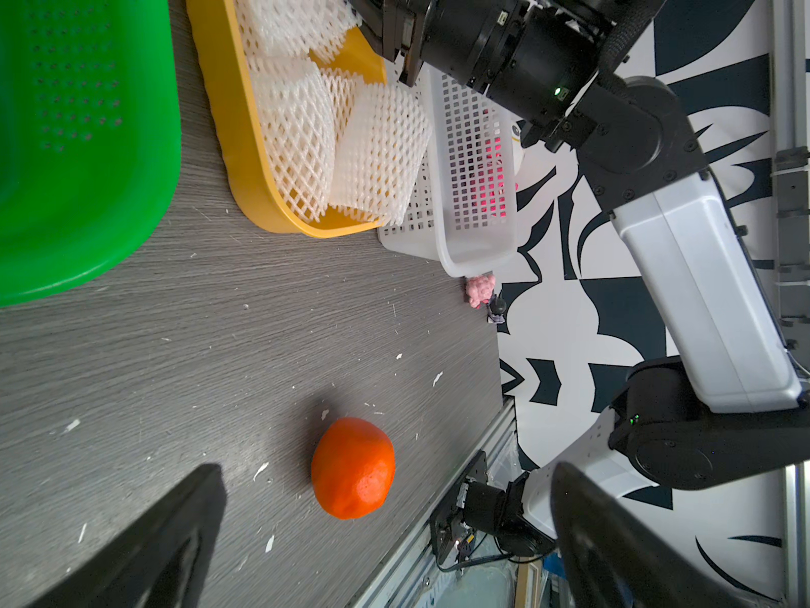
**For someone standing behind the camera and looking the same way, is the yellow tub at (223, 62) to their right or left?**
Left.

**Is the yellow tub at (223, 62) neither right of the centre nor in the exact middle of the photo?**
Yes.

